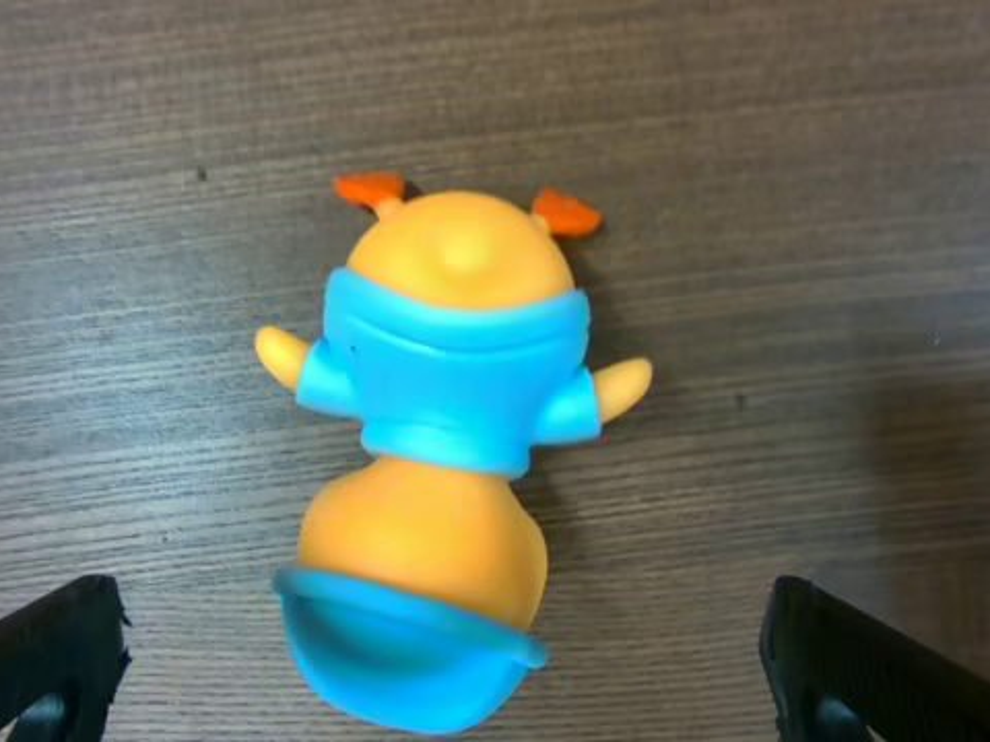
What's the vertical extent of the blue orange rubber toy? 51mm
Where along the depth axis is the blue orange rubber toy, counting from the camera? 117mm
